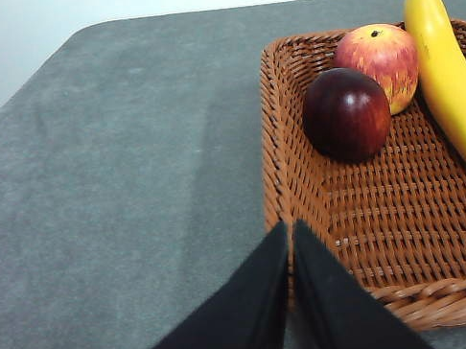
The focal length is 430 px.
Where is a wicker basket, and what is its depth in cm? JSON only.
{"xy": [453, 244], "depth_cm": 25.3}
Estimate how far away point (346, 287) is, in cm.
8.5
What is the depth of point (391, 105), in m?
0.346
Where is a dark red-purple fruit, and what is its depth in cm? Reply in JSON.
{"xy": [346, 111], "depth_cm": 29.2}
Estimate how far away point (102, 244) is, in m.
0.283
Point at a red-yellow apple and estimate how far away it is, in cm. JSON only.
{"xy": [381, 51], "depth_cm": 33.2}
